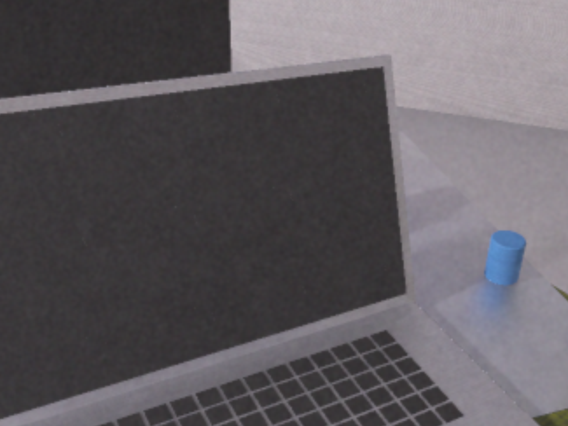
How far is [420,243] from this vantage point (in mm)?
752

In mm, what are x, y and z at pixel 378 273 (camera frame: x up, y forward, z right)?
(-53, 627, 83)

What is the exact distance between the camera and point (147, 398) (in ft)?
1.793

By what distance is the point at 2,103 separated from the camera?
1.626ft

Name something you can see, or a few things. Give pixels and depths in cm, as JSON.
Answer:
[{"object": "cylinder", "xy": [504, 257], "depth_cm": 67.1}, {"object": "laptop", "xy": [207, 388], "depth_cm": 55.5}]

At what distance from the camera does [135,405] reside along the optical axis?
21.28 inches

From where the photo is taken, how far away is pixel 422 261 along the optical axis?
2.376ft

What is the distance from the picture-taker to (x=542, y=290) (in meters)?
0.680

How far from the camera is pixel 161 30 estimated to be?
1002 mm

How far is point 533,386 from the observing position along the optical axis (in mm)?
567
